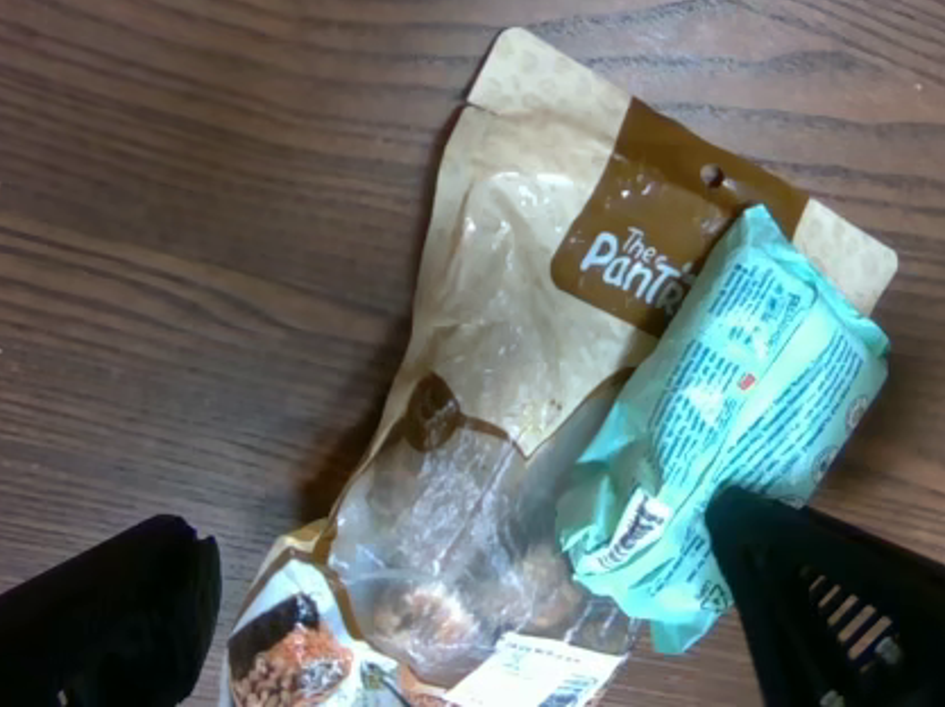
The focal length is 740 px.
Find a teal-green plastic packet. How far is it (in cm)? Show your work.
Position in the image: (739, 409)
Edge pixels: (616, 598), (824, 276)
Apparent span = sqrt((824 - 616)**2 + (598 - 276)**2) = 383 px
True span ~ 11.3 cm
Distance = focal length * true span / apparent span = 740 * 11.3 / 383 = 21.8 cm
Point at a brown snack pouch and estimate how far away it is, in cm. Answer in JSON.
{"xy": [415, 597], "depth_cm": 21.9}
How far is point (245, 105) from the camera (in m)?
0.208
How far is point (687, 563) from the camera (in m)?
0.217
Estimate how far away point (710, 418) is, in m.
0.209
